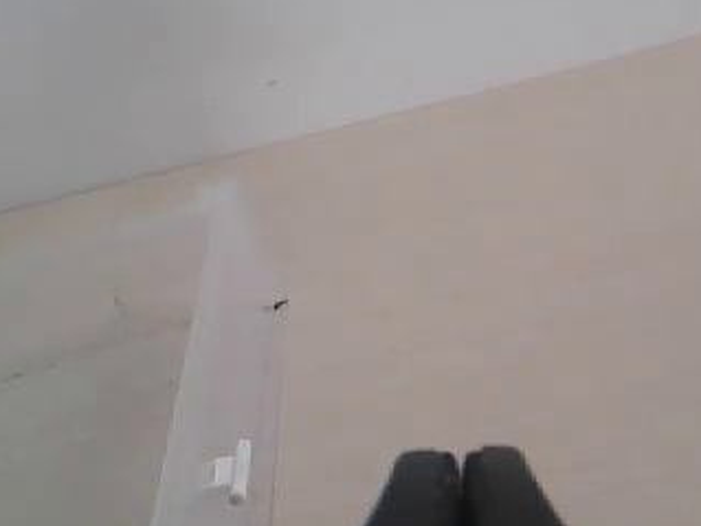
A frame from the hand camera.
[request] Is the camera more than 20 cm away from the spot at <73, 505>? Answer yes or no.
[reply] Yes.
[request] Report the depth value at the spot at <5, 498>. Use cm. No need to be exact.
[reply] 48
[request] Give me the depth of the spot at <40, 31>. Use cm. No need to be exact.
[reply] 68
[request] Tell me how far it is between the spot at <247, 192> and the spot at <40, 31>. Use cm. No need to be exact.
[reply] 16
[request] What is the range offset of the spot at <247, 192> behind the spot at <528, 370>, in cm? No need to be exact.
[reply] 23
